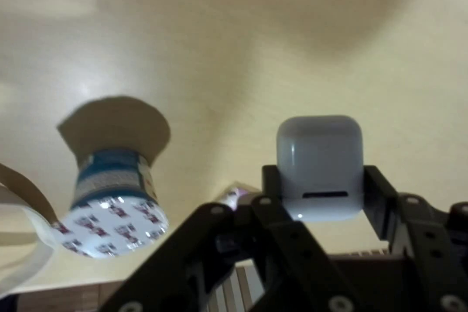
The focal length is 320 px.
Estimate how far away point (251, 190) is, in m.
0.492
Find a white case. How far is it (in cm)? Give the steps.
Position in the image: (319, 159)
Edges: (318, 116), (322, 221)
Size in the image = sqrt((322 - 318)**2 + (221 - 116)**2) = 105 px
True size ~ 5.3 cm
Depth = focal length * true size / size in the image = 320 * 5.3 / 105 = 16.2 cm
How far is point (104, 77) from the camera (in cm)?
28.7
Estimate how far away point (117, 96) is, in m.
0.305
